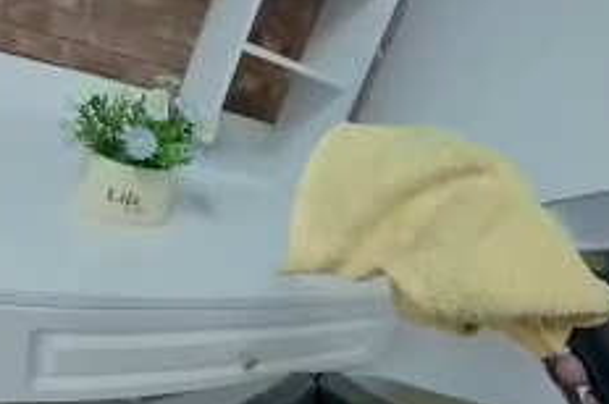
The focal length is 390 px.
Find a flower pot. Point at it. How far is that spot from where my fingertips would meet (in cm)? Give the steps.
Where the fingertips would meet: pixel (340, 363), depth ≈ 11.0 cm
Flower pot: pixel (127, 195), depth ≈ 45.7 cm
Ahead = object depth - fingertip depth = 45.7 - 11.0 = 34.7 cm
Right of the fingertips ≈ -23.4 cm
Down from the fingertips ≈ -3.7 cm
Total distance = √(ahead² + right² + down²) = √(34.7² + (-23.4)² + (-3.7)²) = 42.0 cm
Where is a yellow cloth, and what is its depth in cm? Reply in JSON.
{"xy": [429, 208], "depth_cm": 13.5}
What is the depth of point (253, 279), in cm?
48.7
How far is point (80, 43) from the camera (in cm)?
79.6
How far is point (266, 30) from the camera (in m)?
1.016
